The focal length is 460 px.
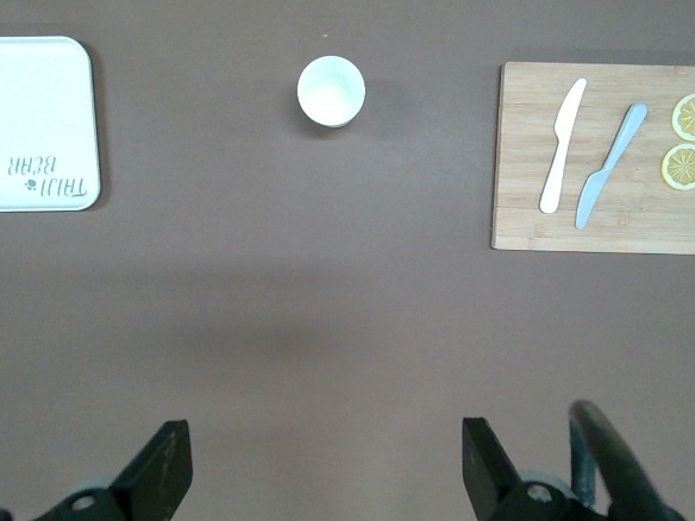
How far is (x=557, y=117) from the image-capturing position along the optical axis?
1.889ft

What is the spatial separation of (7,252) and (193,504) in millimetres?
441

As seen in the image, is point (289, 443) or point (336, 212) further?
point (289, 443)

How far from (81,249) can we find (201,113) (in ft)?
0.814

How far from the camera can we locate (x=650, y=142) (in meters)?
0.579

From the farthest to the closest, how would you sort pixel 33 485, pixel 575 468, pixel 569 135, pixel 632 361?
1. pixel 33 485
2. pixel 632 361
3. pixel 569 135
4. pixel 575 468

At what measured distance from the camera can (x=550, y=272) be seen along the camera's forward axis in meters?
0.614

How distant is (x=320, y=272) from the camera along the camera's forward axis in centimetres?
62.4

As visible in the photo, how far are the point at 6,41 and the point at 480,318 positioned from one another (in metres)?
0.719

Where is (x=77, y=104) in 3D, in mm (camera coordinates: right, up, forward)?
(-352, 205, 602)

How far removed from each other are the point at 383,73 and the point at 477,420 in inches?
21.06

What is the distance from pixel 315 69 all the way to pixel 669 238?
0.504 meters

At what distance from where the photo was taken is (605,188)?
1.926ft

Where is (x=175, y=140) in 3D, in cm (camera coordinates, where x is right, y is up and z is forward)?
(-22.7, 15.8, 60.8)

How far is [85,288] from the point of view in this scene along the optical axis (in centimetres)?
63.7

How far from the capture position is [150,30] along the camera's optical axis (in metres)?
0.591

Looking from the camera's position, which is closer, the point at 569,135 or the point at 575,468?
the point at 575,468

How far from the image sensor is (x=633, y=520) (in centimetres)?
9.0

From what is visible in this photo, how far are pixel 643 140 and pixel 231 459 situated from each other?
70.6 cm

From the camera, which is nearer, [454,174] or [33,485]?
[454,174]

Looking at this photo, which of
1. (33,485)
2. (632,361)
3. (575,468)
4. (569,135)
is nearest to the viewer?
(575,468)

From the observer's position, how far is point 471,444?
13.4 centimetres

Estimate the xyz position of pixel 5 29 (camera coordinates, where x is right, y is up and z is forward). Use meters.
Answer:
(-0.442, 0.299, 0.597)
